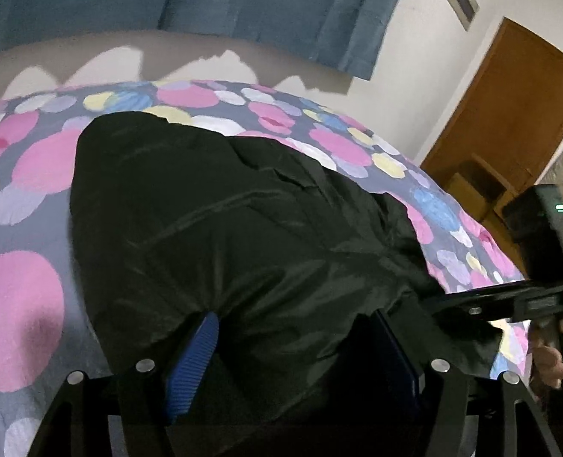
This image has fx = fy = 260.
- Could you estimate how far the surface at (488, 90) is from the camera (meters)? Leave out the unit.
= 1.420
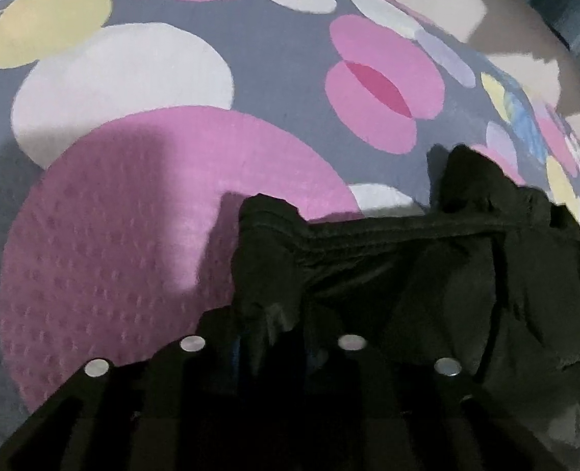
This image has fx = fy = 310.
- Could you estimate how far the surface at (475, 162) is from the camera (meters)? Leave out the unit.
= 0.189
